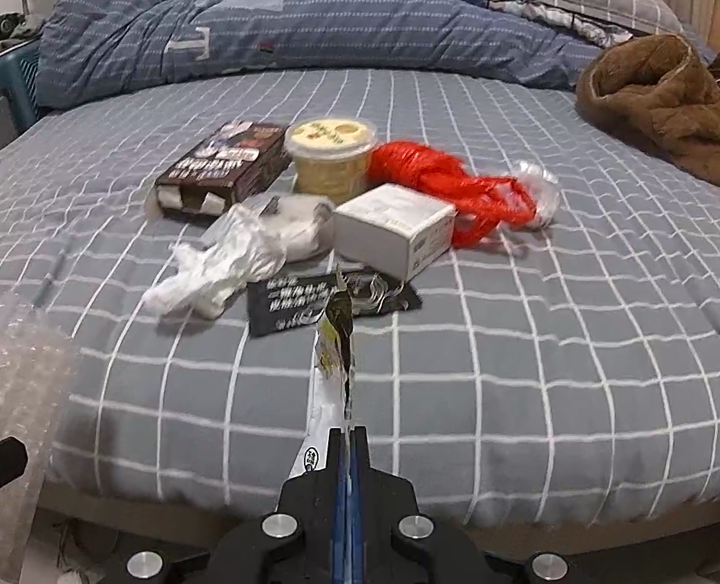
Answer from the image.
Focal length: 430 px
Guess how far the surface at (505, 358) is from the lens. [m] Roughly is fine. 0.26 m
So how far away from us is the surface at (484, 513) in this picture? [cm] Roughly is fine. 23 cm
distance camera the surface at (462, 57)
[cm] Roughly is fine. 85 cm
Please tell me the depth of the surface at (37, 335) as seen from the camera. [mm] 173 mm
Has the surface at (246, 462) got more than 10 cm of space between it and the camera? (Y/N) Y
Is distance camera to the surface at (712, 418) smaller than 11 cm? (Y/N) N
